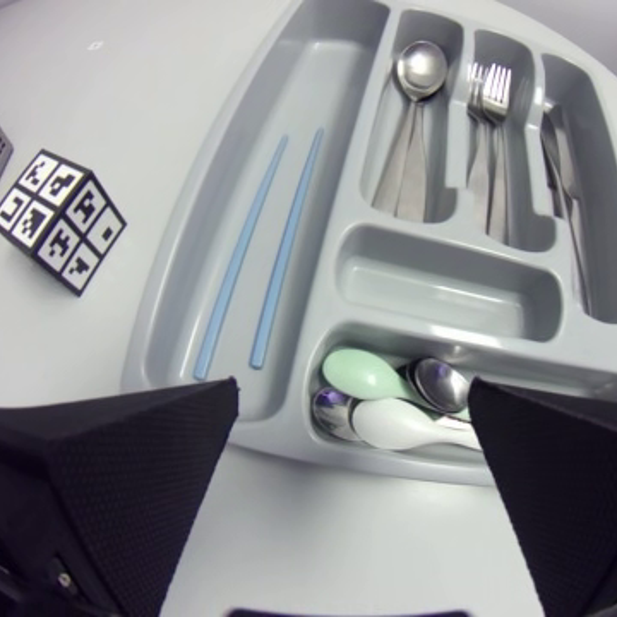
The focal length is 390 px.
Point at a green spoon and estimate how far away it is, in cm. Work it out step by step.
Position in the image: (360, 374)
Endpoints: (370, 397), (374, 355)
Span in the image = √((374 - 370)² + (397 - 355)²) = 42 px
True span ≈ 2.2 cm
Distance from the camera = focal length × true span / span in the image = 390 × 2.2 / 42 = 20.4 cm
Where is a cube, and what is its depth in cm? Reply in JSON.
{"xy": [55, 216], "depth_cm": 16.2}
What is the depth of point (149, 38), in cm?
31.5
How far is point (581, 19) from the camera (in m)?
0.45
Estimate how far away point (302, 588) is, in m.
0.16
